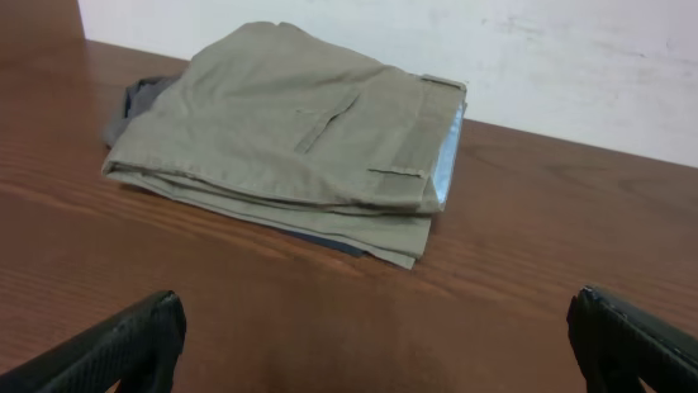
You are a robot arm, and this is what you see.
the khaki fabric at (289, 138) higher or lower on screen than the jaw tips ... higher
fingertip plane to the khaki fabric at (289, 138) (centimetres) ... 26.6
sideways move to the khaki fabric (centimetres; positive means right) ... -7.7
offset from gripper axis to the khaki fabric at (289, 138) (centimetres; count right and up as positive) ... -7.7, -6.7
